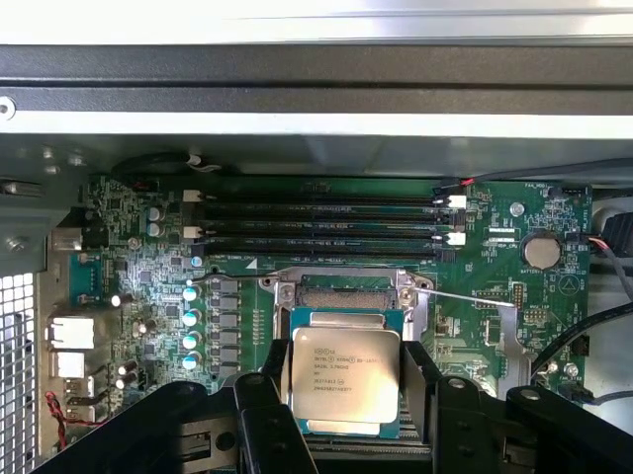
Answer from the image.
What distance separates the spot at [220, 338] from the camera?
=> Roughly 23.3 centimeters
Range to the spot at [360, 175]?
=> Roughly 23.1 centimeters
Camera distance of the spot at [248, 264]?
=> Roughly 23.7 centimeters
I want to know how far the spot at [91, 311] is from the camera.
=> Roughly 22.3 centimeters
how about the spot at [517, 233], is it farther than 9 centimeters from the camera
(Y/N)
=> Y
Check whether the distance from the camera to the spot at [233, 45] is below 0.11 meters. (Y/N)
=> Y
